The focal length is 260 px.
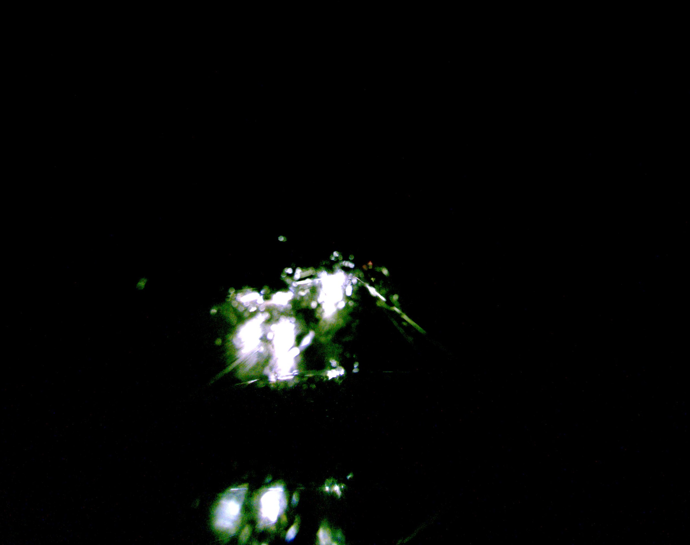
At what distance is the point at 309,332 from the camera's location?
6.68 meters

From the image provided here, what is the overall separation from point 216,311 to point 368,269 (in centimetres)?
3510

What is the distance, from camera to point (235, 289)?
13755mm

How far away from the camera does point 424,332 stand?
6.21m

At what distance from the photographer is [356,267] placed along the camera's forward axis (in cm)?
4482

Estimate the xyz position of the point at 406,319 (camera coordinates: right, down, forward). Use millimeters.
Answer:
(1768, 1493, 8038)

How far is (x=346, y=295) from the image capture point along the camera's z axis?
17.3 meters

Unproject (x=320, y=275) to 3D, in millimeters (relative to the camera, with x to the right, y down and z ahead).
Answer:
(-5935, 824, 51676)

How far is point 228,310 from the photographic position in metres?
11.2

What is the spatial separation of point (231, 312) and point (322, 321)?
4.83 meters

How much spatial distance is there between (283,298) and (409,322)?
18.2 feet

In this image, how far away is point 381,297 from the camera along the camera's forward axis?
1540 cm

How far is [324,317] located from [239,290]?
7.39 meters

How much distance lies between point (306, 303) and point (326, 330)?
578 cm

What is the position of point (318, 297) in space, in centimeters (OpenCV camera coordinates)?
(-196, 163, 1618)

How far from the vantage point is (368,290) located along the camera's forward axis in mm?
21185

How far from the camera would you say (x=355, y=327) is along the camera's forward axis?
7082 mm

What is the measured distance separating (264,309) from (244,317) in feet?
4.97

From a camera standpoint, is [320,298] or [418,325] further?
[320,298]
